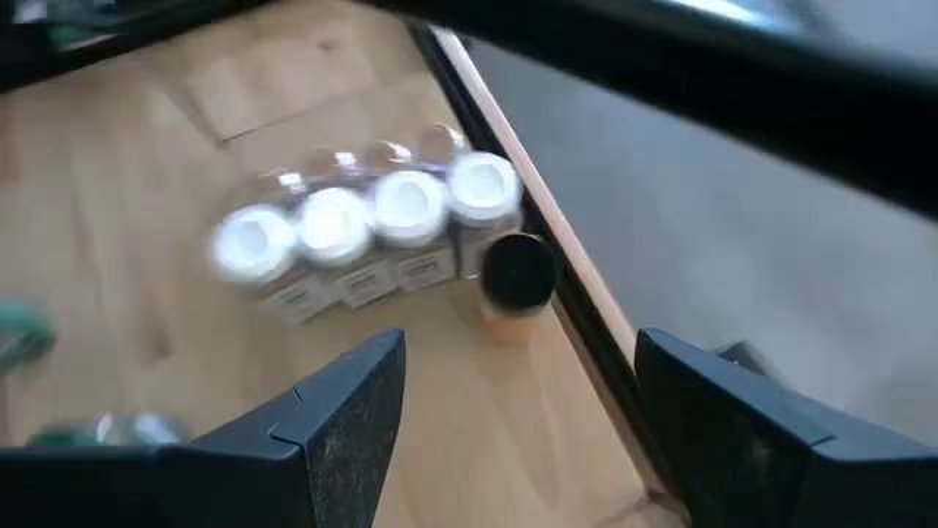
In this image, the depth of the black lid is roughly 10.4 inches.
